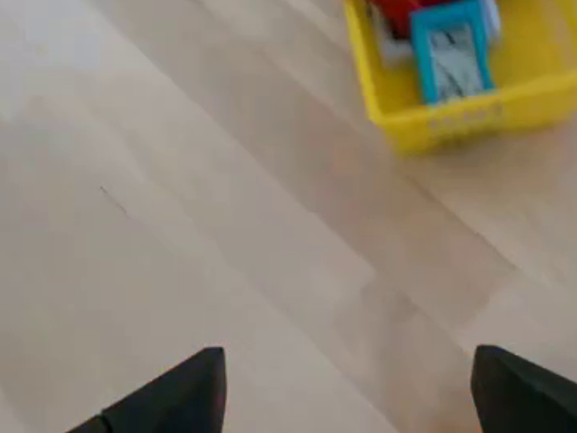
Are the fingers to the right of the yellow bin seen at <572, 42>?
(A) No
(B) Yes

(A)

Which vertical image direction should the gripper follow to line up with the yellow bin seen at <572, 42>?
(A) up
(B) down

(A)

